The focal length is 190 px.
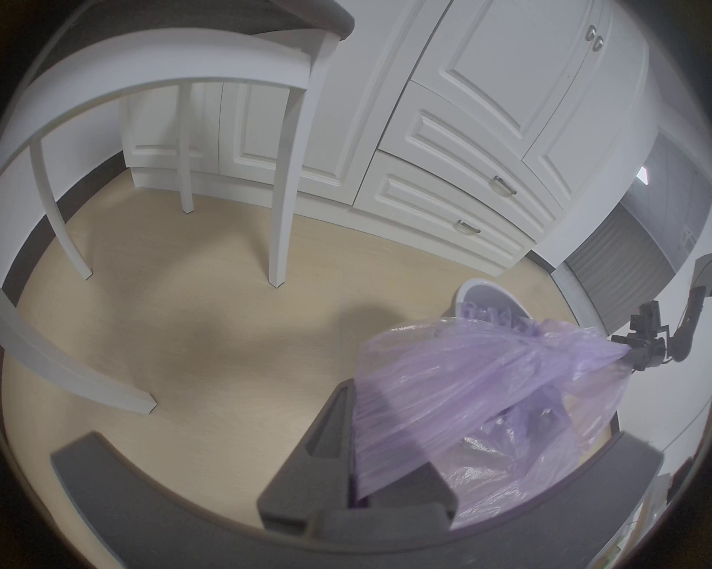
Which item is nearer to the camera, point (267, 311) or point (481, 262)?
point (267, 311)

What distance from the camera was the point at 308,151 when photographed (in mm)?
416

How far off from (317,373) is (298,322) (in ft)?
0.350

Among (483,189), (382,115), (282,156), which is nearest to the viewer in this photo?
(282,156)

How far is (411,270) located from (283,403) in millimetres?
512

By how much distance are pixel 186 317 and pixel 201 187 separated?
0.435 m

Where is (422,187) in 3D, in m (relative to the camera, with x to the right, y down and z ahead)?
(0.190, -0.281, 0.498)

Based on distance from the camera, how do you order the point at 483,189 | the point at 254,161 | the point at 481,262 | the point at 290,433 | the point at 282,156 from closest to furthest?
the point at 282,156 → the point at 290,433 → the point at 254,161 → the point at 483,189 → the point at 481,262

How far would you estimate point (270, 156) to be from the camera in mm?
414

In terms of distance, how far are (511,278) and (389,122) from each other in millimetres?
1080

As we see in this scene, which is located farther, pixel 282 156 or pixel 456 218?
pixel 456 218

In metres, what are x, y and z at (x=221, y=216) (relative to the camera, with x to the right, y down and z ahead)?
(-0.382, -0.197, 0.459)

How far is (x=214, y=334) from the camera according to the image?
0.290m

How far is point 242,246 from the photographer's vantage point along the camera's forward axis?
1.400 ft

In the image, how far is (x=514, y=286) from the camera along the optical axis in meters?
0.895

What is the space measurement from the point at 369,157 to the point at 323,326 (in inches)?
16.71

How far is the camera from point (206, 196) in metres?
0.481

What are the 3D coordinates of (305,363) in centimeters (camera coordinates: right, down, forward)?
(-9.0, 14.1, 32.3)

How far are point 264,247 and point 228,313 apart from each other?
0.197 m

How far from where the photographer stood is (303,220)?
22.35 inches

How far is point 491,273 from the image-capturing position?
0.810 meters

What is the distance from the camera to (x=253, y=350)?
30.3cm

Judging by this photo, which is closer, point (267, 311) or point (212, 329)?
point (212, 329)
